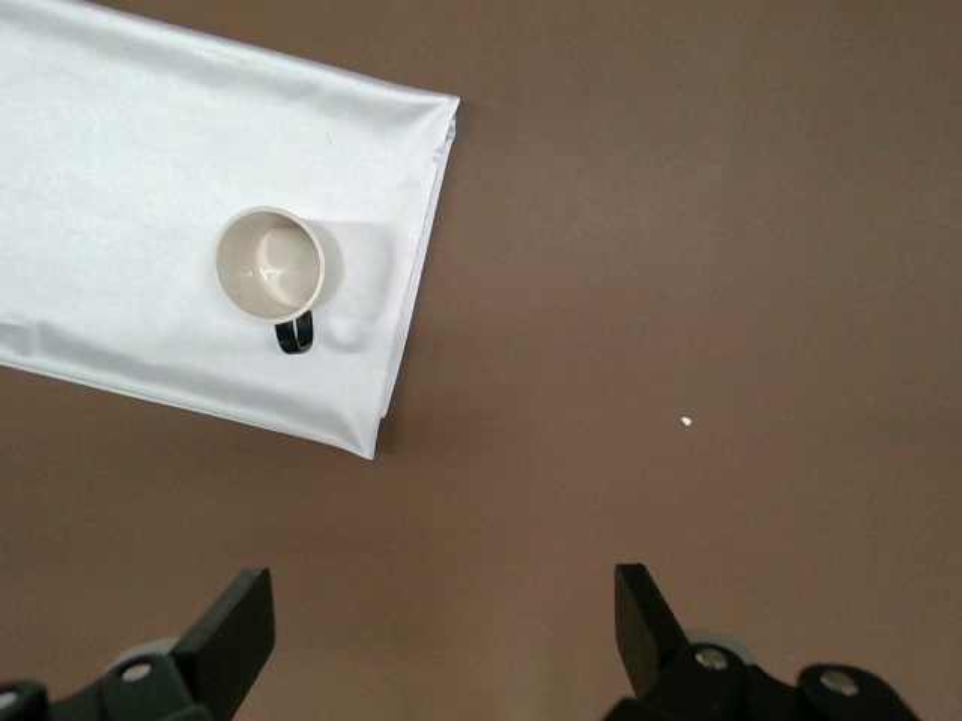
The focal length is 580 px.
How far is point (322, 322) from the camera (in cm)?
56.6
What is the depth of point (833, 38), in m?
0.524
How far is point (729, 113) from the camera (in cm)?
53.5
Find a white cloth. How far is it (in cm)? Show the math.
Pixel: (145, 128)
Opposite edges: (144, 399), (236, 42)
Size in the image = sqrt((236 - 144)^2 + (399 - 42)^2) = 369 px
Real size: about 35.0 cm
Depth = focal length * real size / size in the image = 580 * 35.0 / 369 = 55.0 cm
